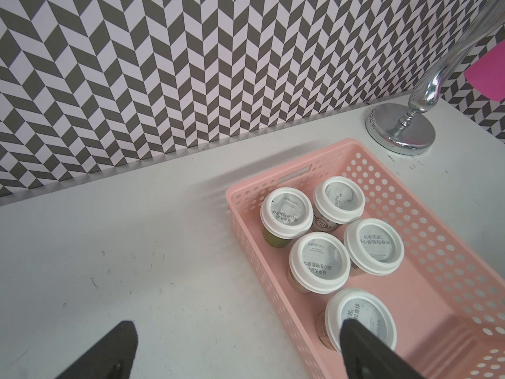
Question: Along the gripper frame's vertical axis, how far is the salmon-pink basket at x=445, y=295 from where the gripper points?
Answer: 16.7 cm down

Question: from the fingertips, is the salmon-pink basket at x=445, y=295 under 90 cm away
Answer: Yes

